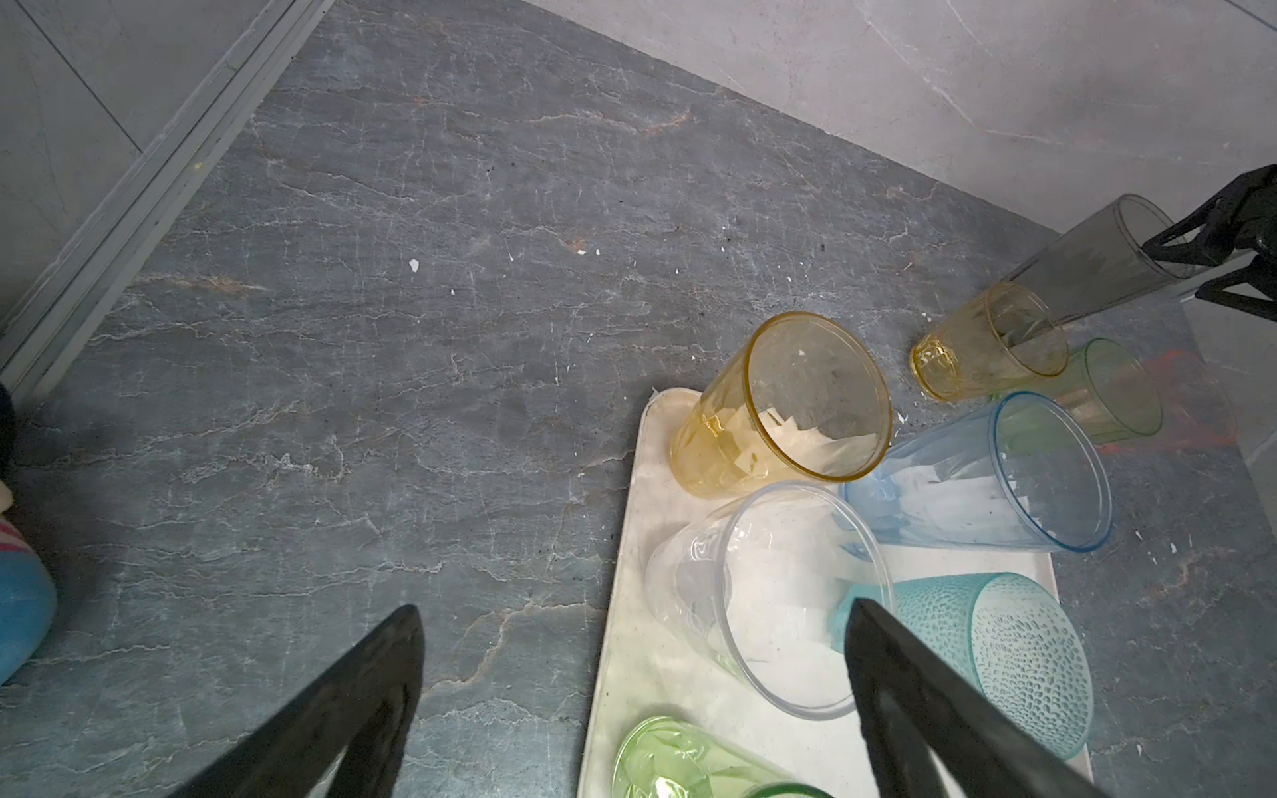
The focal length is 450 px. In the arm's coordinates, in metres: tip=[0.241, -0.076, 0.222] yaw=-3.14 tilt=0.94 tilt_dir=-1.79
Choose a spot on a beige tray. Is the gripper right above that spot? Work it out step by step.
Beige tray: at (654, 677)
Going straight down, the gripper lands at: (541, 614)
Offset right in the picture ≈ 0.073 m
Offset up in the picture ≈ -0.034 m
Picture right, in the arm's axes = (cos(yaw), sin(yaw)) = (cos(-3.14), sin(-3.14)) = (-1.000, -0.002)
Picture up, in the arm's axes = (-sin(yaw), cos(yaw)) = (0.002, -1.000)
Move = offset right * picture right + offset up * picture up = 0.073 * (-1.000, -0.002) + (-0.034) * (0.002, -1.000) = (-0.073, 0.034) m
Target = tip + move = (0.241, -0.076) + (-0.073, 0.034) = (0.168, -0.042) m
Length of the move = sqrt((-0.073)^2 + 0.034^2) = 0.081 m
Lined up (within 0.02 m)? 0.081 >= 0.02, so no
